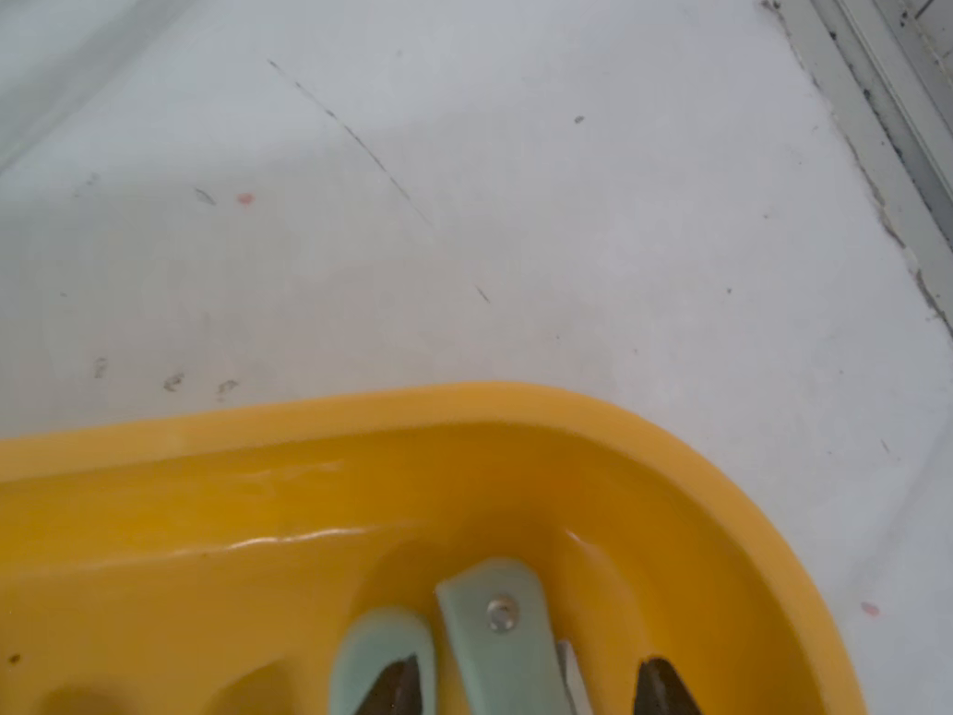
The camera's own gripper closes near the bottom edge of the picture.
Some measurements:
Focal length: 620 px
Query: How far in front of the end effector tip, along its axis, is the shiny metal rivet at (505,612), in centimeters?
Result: 2.6 cm
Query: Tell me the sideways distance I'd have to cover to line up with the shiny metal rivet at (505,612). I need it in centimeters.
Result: left: 0.5 cm
